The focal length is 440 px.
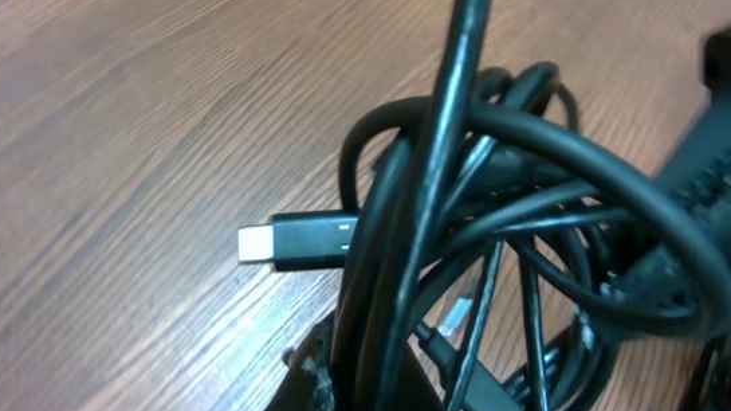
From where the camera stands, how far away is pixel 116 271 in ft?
1.129

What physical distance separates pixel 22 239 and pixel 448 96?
400 millimetres

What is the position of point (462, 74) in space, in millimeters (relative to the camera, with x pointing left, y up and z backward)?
(-15, 21, -68)

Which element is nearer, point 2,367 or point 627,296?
point 627,296

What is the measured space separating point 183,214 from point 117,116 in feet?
0.399

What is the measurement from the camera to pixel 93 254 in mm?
347

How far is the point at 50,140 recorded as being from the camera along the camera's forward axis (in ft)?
1.255

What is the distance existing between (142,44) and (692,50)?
0.655 metres

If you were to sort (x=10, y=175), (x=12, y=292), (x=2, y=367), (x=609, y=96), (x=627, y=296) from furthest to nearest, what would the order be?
(x=609, y=96)
(x=10, y=175)
(x=12, y=292)
(x=2, y=367)
(x=627, y=296)

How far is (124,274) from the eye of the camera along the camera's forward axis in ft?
1.128

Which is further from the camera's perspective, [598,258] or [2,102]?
[2,102]

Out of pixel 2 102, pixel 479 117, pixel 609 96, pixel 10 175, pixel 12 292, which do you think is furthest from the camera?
pixel 609 96

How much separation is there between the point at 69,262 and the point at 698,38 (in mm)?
749

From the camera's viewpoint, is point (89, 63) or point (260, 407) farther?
point (89, 63)

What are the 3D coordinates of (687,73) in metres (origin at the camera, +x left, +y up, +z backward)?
(-0.396, 0.163, -0.525)

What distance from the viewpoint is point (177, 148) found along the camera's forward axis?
15.55 inches

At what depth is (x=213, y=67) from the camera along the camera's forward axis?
43.7 cm

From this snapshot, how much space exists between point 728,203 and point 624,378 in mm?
322

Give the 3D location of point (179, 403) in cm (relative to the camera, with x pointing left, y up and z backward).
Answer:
(13.3, -14.1, -31.3)

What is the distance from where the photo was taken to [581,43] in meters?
0.522

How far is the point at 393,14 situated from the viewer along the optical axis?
0.500 metres

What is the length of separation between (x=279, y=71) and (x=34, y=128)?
0.744 feet

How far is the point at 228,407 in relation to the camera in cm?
31.6
